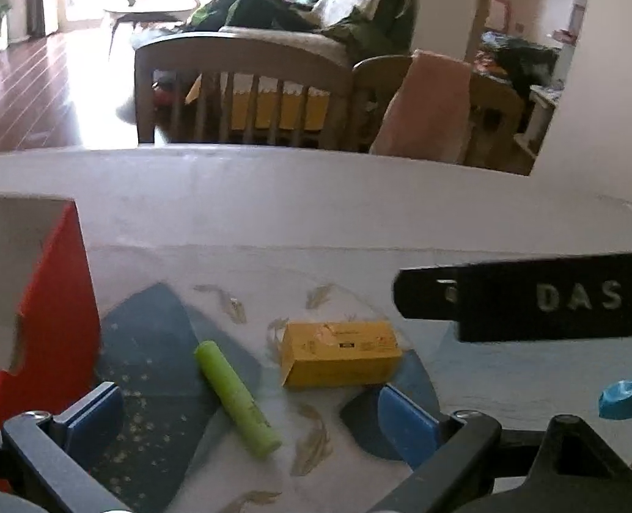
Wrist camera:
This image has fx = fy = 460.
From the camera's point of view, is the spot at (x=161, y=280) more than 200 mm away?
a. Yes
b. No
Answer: a. Yes
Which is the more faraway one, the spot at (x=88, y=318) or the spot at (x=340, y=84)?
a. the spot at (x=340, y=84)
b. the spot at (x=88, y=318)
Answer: a. the spot at (x=340, y=84)
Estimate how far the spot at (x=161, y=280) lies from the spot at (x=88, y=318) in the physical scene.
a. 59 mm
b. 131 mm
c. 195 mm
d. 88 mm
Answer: d. 88 mm
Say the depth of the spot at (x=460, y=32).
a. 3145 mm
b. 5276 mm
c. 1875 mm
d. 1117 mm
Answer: c. 1875 mm
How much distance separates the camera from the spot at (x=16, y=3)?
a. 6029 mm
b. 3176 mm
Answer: b. 3176 mm
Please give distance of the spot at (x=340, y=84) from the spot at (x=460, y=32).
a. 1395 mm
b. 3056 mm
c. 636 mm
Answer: a. 1395 mm
